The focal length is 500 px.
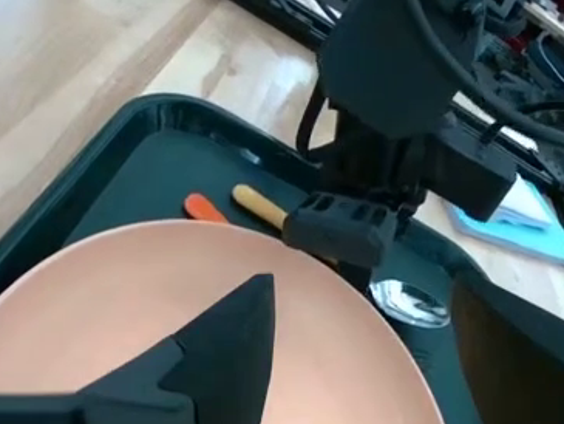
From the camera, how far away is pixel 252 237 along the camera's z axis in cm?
30.2

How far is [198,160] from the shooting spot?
38.5 centimetres

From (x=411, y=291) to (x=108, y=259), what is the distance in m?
0.23

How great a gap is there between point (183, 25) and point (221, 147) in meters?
0.17

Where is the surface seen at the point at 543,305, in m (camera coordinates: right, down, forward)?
(0.265, 0.095, 0.490)

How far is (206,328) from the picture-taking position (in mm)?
78

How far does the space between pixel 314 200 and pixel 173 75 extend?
0.771ft

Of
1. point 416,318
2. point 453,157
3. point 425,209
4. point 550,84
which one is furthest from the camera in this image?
point 550,84

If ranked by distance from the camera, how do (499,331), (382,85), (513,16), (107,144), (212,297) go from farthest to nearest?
1. (107,144)
2. (212,297)
3. (513,16)
4. (382,85)
5. (499,331)

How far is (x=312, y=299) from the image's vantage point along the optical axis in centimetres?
31.1

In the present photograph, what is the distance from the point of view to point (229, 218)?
0.36 metres

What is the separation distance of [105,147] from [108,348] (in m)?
0.13

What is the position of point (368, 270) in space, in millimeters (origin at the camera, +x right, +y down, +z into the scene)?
(59, 40, 339)

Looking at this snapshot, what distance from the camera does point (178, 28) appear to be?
497 mm

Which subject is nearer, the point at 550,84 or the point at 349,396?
the point at 349,396

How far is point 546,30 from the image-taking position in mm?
3059

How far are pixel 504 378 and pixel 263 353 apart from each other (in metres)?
0.04

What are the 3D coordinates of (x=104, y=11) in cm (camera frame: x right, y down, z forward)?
(-15.8, -17.9, 45.4)

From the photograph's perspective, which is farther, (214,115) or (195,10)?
(195,10)

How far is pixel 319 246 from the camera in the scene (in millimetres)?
251

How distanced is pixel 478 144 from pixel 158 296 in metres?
0.20

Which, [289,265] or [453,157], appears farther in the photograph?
[289,265]

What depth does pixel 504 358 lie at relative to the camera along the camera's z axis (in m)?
0.08
